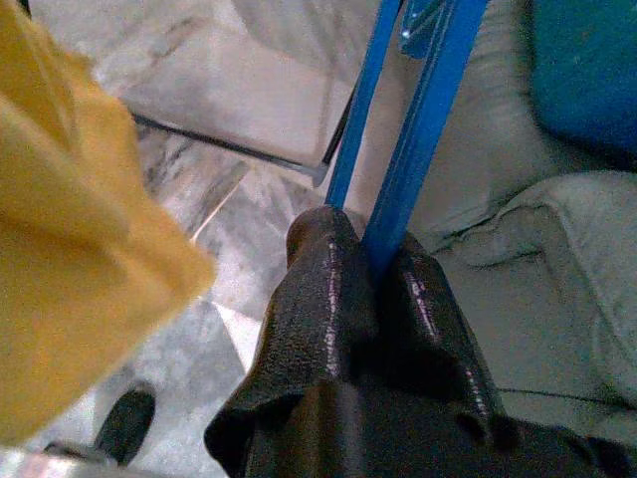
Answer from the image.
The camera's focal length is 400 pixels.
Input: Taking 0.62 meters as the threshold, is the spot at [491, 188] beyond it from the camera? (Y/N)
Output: N
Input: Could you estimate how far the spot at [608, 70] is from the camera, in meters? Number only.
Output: 0.388
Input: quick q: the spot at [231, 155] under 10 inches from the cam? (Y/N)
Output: N
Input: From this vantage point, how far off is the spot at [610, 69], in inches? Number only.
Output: 15.2
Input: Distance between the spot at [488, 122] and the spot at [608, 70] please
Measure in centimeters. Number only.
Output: 13.4
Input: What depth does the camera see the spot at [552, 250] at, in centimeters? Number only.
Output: 38.7
